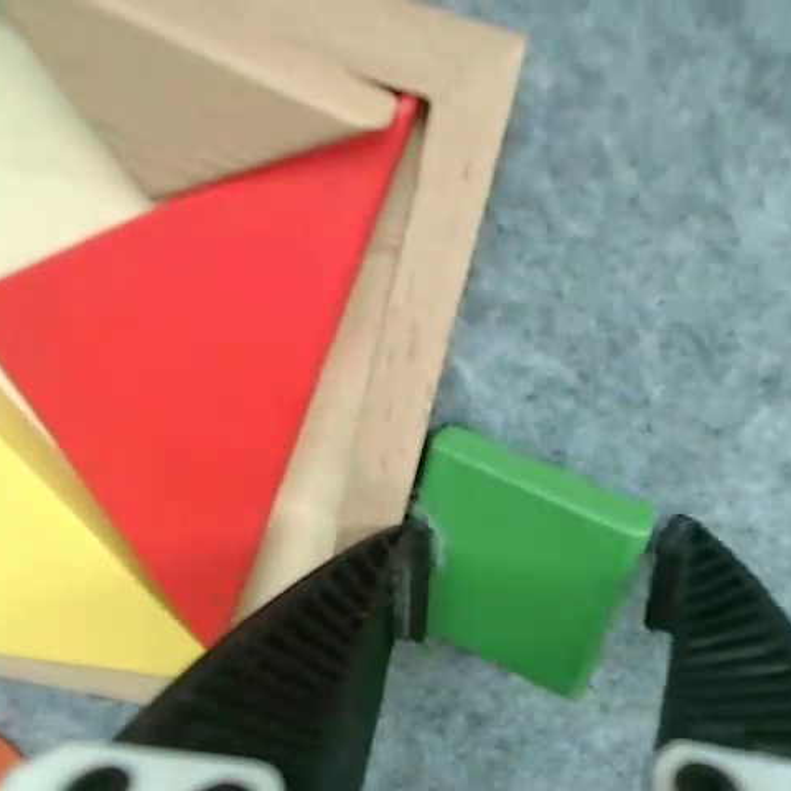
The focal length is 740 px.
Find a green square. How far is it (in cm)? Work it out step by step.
Position in the image: (529, 577)
Edges: (406, 523), (617, 608)
Span in pixels = sqrt((617 - 406)^2 + (608 - 523)^2) = 227 px
True span ≈ 3.5 cm
Distance from the camera = focal length * true span / span in pixels = 740 * 3.5 / 227 = 11.4 cm
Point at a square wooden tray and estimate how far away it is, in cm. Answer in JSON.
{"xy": [458, 216], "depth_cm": 9.3}
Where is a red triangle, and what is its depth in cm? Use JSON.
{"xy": [193, 379], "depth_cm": 10.3}
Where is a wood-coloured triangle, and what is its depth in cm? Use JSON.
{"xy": [177, 84], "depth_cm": 8.7}
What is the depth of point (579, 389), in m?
0.114
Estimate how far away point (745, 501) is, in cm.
12.1
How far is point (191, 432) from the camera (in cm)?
10.7
